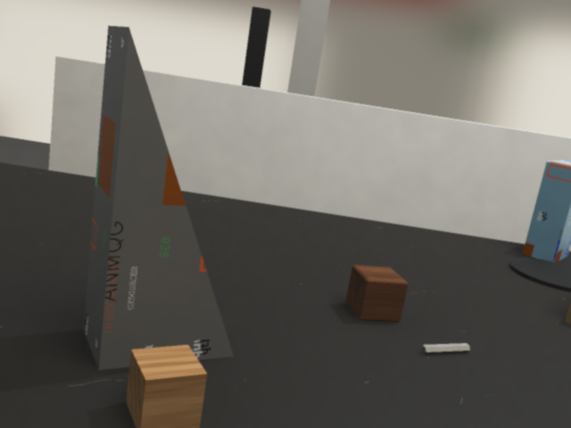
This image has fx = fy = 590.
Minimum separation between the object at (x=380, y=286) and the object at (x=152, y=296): 11 cm
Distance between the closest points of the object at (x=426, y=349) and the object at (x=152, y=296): 12 cm
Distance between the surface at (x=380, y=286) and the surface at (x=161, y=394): 20 cm
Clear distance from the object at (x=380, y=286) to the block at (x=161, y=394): 16 cm
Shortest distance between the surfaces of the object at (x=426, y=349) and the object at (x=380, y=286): 4 cm
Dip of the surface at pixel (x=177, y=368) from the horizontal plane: 0 degrees
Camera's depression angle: 14 degrees
